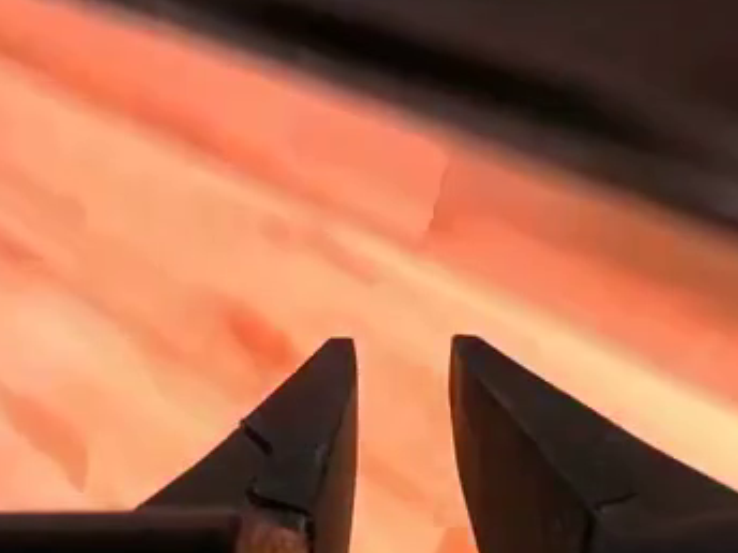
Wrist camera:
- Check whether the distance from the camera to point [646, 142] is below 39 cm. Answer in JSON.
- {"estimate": true}
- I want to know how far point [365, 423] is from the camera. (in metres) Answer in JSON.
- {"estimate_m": 0.278}
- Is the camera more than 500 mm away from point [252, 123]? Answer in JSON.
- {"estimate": false}
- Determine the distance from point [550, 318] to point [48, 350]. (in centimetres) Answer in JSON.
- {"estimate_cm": 27.8}
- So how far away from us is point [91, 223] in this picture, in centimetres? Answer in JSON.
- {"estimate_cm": 32.8}
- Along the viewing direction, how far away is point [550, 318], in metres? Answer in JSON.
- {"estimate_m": 0.227}
